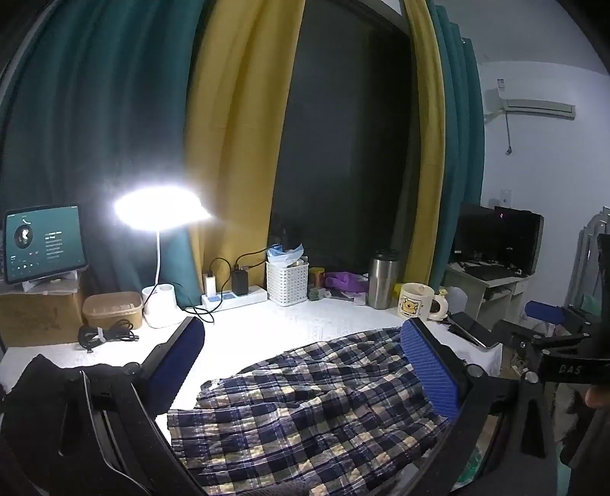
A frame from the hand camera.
Does pixel <453, 222> sit beyond the 1.6 m mark from the camera? Yes or no? No
Please tell me the depth of pixel <485, 261> as seen from the camera. No need to be exact. Tell me briefly. Looks like 1.24 m.
Relative to the camera, is pixel <147, 150> nearer than pixel <317, 333>? Yes or no? Yes
the depth at pixel <344, 382>? No need to be exact. Tell me briefly. 0.34 m, roughly.
From this vantage point, how far off is pixel <440, 166>? No need to be exact. Tell me briefly. It's 0.74 m away.
